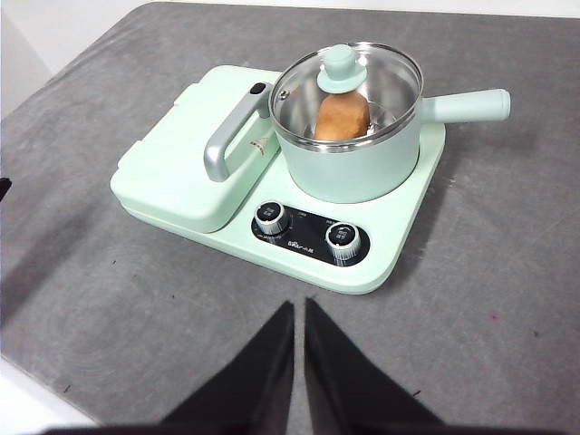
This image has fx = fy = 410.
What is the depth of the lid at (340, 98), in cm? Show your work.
True span ≈ 15.1 cm
Edge pixels: (273, 115), (422, 78)
Apparent span = sqrt((422 - 273)^2 + (115 - 78)^2) = 154 px
Depth = focal length * true span / apparent span = 410 * 15.1 / 154 = 40.2 cm
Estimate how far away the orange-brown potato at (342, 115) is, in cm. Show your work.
True span ≈ 4.9 cm
Edge pixels: (319, 115), (368, 115)
Apparent span = 368 - 319 = 49 px
Depth = focal length * true span / apparent span = 410 * 4.9 / 49 = 41.0 cm
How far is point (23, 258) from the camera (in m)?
0.57
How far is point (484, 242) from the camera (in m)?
0.44
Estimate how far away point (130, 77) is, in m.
0.80
